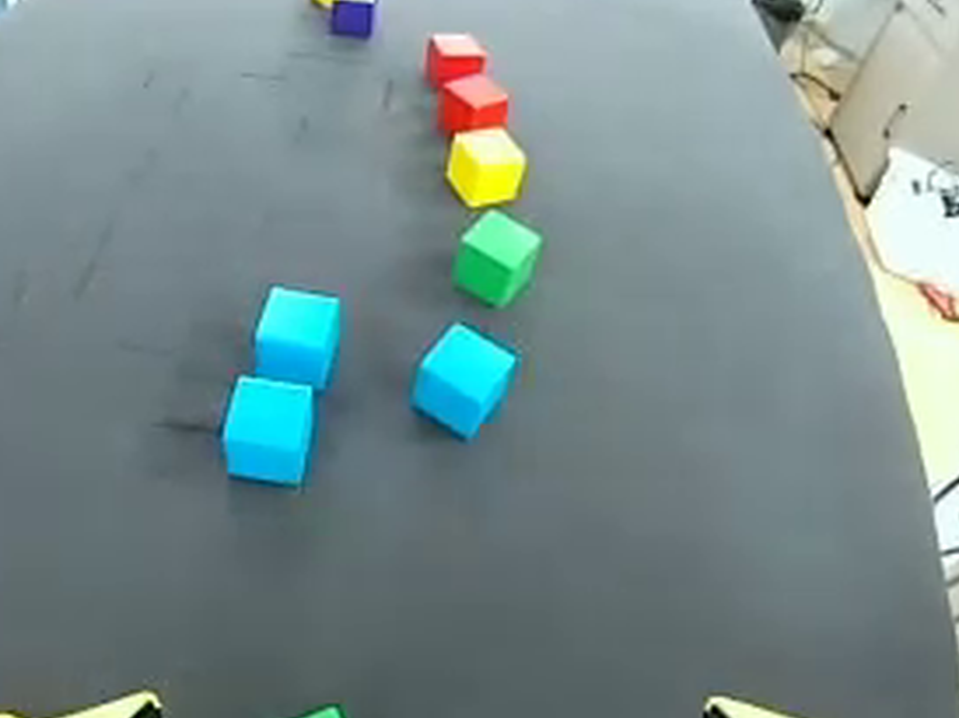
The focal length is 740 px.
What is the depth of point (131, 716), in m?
0.096
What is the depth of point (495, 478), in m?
0.314
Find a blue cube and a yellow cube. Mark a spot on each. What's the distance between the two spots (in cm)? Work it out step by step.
Blue cube: pixel (460, 387), depth ≈ 30.0 cm
Yellow cube: pixel (484, 159), depth ≈ 37.6 cm
Offset across the image ≈ 13.1 cm
Depth offset = 37.6 - 30.0 = 7.6 cm
Total distance = sqrt(offset across the image^2 + depth offset^2) = sqrt(13.1^2 + 7.6^2) = 15.1 cm
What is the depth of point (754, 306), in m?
0.394
